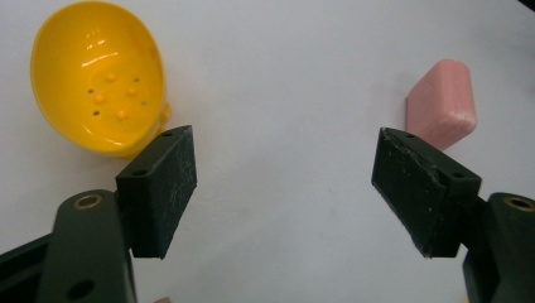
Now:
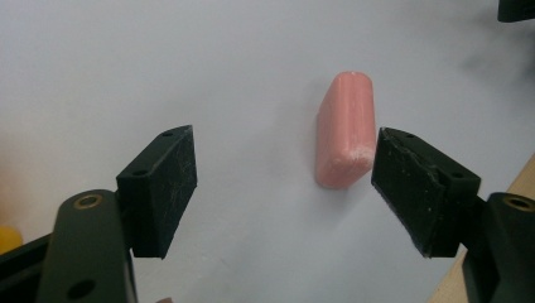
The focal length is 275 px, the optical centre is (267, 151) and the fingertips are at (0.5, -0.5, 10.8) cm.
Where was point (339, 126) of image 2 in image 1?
[444, 96]
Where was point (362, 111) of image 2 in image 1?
[464, 88]
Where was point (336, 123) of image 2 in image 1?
[441, 94]
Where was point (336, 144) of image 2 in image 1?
[442, 108]
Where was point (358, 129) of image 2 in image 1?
[462, 100]
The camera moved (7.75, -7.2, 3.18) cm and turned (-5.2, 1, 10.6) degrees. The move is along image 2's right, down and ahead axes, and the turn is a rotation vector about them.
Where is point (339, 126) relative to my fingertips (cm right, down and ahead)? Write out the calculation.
Match in image 1: (444, 96)
Lens distortion: small
With the camera's turn undone = (444, 96) rotated by (5.2, -1, -10.6) degrees = (427, 38)
Parallax in x = 427 - 339 = 88 px
Pixels from centre = 427 - 267 = 160 px
Depth = (focal length · move right - pixels from centre · move ahead) / parallax = (275 · 7.75 - 160 · 3.18) / 88 = (2131.25 - 508.8) / 88 = 1622.45 / 88 = 18.4 cm
Right of the camera = (x - centre x) · depth / focal length = (339 - 267) · 18.4 / 275 = 4.8 cm
Down from the camera = (y - centre y) · depth / focal length = (126 - 151) · 18.4 / 275 = -1.7 cm
From the fingertips = (right, down, depth) - fingertips = (4.8, -1.7, 18.4) - (0.5, -0.5, 10.8) = (4.3, -1.2, 7.6) cm
If I closed now, would that point be between the fingertips? no
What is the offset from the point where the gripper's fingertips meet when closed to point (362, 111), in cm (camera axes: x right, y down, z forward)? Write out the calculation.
Match in image 1: (464, 88)
Lens distortion: small
With the camera's turn undone = (464, 88) rotated by (5.2, -1, -10.6) degrees = (445, 26)
Parallax in y = 26 - 111 = -85 px
Pixels from centre = 26 - 151 = -125 px
Depth = (focal length · move down - pixels from centre · move ahead) / parallax = (275 · (-7.2) - (-125) · 3.18) / (-85) = (-1980 - (-397.5)) / (-85) = -1582.5 / (-85) = 18.6 cm
Right of the camera = (x - centre x) · depth / focal length = (362 - 267) · 18.6 / 275 = 6.4 cm
Down from the camera = (y - centre y) · depth / focal length = (111 - 151) · 18.6 / 275 = -2.7 cm
From the fingertips = (right, down, depth) - fingertips = (6.4, -2.7, 18.6) - (0.5, -0.5, 10.8) = (5.9, -2.2, 7.8) cm
If I closed now, would that point be between the fingertips? no
